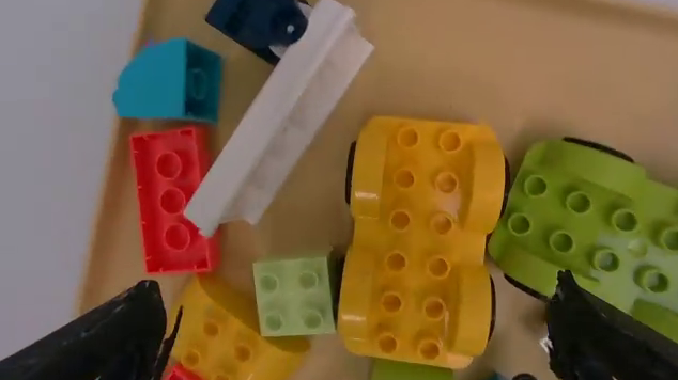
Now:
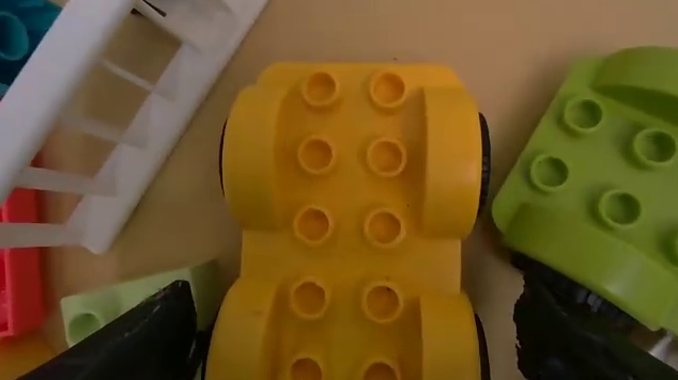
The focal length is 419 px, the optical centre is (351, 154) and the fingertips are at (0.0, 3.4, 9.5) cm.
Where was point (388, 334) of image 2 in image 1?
[440, 285]
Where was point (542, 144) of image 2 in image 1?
[515, 203]
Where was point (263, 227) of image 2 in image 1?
[371, 220]
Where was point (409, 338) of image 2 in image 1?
[452, 289]
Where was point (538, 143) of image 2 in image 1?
[512, 202]
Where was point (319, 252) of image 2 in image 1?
[403, 236]
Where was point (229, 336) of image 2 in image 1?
[350, 281]
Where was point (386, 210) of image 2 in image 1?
[444, 215]
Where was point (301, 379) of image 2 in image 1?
[388, 305]
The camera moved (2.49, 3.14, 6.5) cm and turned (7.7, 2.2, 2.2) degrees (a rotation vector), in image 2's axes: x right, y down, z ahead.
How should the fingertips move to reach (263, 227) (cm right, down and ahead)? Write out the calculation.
Match in image 1: (371, 220)
Lens distortion: small
Without the rotation = (371, 220) rotated by (-7.7, -2.2, -2.2) degrees = (359, 279)
Disparity in x = 359 - 263 = 96 px
Pixels from centre = 359 - 351 = 8 px
Depth = (focal length * move right - pixels from centre * move ahead) / disparity = (419 * 2.49 - 8 * 6.5) / 96 = (1043.31 - 52) / 96 = 991.31 / 96 = 10.3 cm
Right of the camera = (x - centre x) * depth / focal length = (263 - 351) * 10.3 / 419 = -2.2 cm
Down from the camera = (y - centre y) * depth / focal length = (227 - 154) * 10.3 / 419 = 1.8 cm
Offset = (right, down, depth) - fingertips = (-2.2, 1.8, 10.3) - (0.0, 3.4, 9.5) = (-2.2, -1.6, 0.8) cm
Is that point where the fingertips would close? maybe
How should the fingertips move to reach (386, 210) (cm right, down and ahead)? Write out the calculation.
Match in image 1: (444, 215)
Lens distortion: small
Without the rotation = (444, 215) rotated by (-7.7, -2.2, -2.2) degrees = (433, 270)
Disparity in y = 270 - 210 = 60 px
Pixels from centre = 270 - 154 = 116 px
Depth = (focal length * move down - pixels from centre * move ahead) / disparity = (419 * 3.14 - 116 * 6.5) / 60 = (1315.66 - 754) / 60 = 561.66 / 60 = 9.4 cm
Right of the camera = (x - centre x) * depth / focal length = (386 - 351) * 9.4 / 419 = 0.8 cm
Down from the camera = (y - centre y) * depth / focal length = (210 - 154) * 9.4 / 419 = 1.3 cm
Offset = (right, down, depth) - fingertips = (0.8, 1.3, 9.4) - (0.0, 3.4, 9.5) = (0.8, -2.1, -0.1) cm
Is that point where the fingertips would close? no
